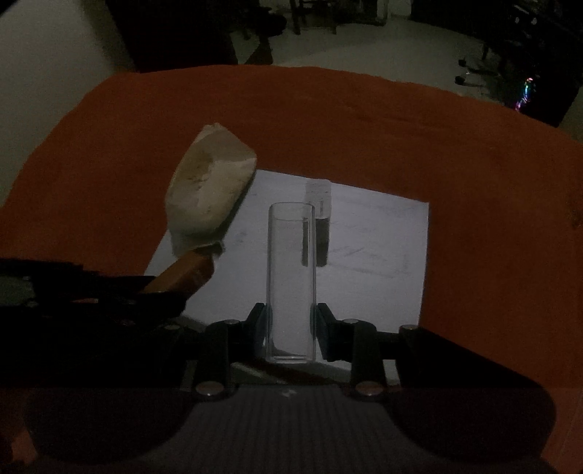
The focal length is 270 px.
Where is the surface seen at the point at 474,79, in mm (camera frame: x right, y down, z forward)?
(1331, -1283, 1403)

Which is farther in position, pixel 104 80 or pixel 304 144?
pixel 104 80

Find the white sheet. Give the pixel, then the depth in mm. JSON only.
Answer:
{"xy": [372, 248], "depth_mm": 338}

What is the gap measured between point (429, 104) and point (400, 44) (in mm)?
2372

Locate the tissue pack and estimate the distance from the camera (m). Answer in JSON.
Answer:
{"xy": [211, 182], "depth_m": 0.355}

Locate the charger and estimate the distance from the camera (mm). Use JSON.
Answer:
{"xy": [323, 197], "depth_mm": 307}

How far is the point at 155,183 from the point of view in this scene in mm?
473

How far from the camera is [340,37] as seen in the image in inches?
84.02

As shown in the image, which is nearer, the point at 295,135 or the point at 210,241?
the point at 210,241

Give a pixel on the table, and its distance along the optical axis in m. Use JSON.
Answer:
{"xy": [492, 182], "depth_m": 0.383}

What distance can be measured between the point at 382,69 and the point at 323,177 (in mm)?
2064

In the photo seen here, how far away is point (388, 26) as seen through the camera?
2.17m

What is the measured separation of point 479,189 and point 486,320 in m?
0.22

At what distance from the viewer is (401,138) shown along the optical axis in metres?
0.45

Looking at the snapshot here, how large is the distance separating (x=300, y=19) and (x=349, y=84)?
2.66 meters

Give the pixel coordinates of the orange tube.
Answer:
(182,274)

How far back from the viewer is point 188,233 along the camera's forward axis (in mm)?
342

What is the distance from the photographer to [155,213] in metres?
0.44

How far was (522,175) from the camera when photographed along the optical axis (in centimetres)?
38.2

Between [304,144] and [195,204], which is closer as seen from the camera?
[195,204]

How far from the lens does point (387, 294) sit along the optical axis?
31.1 centimetres

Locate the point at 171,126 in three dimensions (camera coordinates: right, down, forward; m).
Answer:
(-0.293, -0.292, 0.546)
